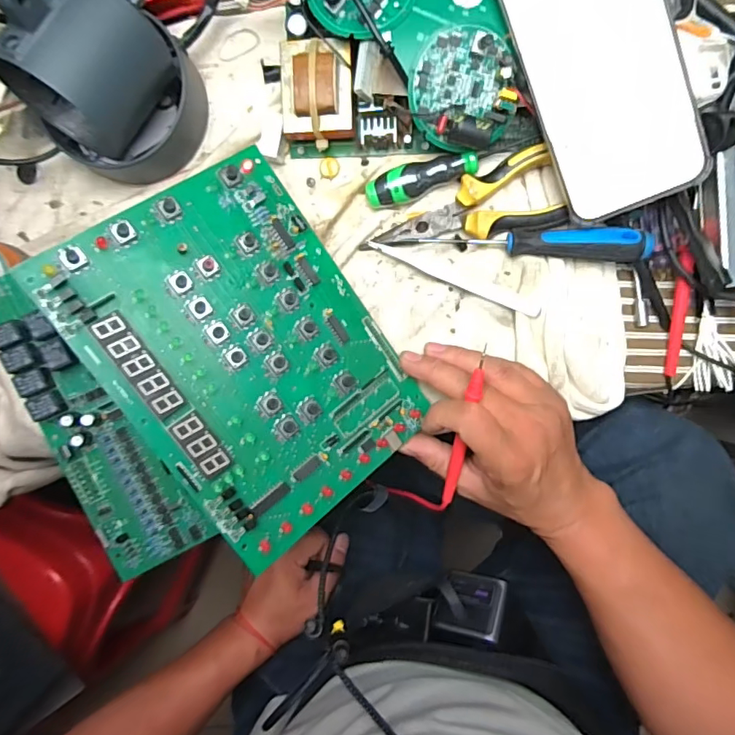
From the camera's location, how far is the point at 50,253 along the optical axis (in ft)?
0.89

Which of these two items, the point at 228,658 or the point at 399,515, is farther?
the point at 399,515

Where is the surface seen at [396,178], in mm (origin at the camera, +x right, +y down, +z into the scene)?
(20, -131, 343)

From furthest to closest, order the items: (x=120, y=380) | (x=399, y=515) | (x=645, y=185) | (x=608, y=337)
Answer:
(x=399, y=515) > (x=608, y=337) > (x=645, y=185) > (x=120, y=380)

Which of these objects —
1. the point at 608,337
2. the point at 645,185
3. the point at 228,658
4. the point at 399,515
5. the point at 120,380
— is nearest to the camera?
the point at 120,380

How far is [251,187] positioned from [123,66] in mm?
100

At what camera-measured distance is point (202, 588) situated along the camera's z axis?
3.412 feet

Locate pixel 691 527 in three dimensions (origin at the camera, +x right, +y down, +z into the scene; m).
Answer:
(0.237, 0.117, 0.363)

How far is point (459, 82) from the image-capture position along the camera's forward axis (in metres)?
0.31

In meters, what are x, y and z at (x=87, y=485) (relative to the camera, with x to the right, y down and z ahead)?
(-0.197, 0.083, 0.348)

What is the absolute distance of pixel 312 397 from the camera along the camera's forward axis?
0.32 meters

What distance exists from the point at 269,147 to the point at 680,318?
0.31m

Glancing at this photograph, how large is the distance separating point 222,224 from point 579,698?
1.467ft

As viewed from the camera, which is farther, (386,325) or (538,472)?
(386,325)

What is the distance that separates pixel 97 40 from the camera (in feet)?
0.93

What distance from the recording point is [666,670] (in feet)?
1.08

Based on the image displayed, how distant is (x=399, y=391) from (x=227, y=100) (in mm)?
249

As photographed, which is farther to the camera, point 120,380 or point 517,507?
point 517,507

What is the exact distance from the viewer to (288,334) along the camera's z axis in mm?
318

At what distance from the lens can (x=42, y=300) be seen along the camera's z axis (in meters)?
0.26

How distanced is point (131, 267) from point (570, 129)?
28.7cm

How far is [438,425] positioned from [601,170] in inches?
7.69

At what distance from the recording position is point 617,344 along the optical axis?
0.36m
